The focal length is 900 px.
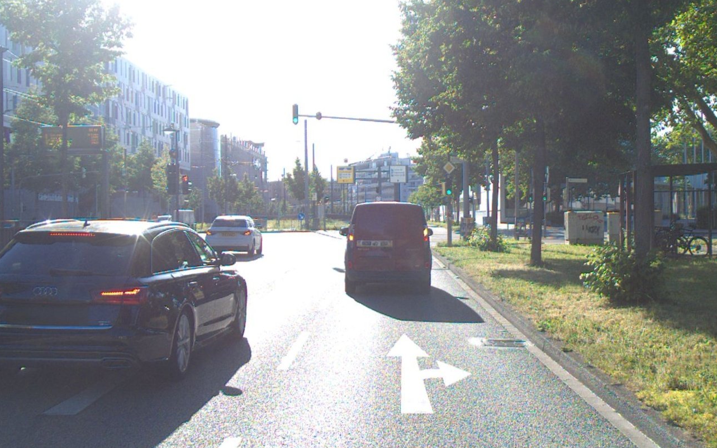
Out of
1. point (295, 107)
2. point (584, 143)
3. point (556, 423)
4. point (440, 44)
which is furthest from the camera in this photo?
point (295, 107)

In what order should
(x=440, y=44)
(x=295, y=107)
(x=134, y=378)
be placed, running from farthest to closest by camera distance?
(x=295, y=107)
(x=440, y=44)
(x=134, y=378)

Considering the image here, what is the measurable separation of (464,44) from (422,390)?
52.8 feet

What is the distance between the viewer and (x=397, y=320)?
558 inches

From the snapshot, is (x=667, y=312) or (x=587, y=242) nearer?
(x=667, y=312)

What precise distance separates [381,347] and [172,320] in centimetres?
374

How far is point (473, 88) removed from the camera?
2466 cm

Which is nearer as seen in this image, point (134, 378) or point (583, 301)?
point (134, 378)

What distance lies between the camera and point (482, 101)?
26562 mm

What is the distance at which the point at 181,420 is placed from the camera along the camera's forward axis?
7.20 metres

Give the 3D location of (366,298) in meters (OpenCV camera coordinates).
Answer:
(0.18, 1.41, 18.10)

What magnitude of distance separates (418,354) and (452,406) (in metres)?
3.11

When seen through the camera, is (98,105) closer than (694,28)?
No

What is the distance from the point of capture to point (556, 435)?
6.66 metres

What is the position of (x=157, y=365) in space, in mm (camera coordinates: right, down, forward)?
(-1718, 1157, 7929)

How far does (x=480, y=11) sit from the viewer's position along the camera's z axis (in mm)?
23678

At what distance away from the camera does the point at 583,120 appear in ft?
70.2

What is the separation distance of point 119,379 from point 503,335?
258 inches

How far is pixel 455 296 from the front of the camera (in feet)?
61.1

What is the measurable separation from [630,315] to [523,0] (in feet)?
16.3

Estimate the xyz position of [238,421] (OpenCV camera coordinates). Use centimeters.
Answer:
(-94, 148, 720)

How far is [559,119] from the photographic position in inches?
815

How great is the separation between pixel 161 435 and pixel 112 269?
1.30 metres
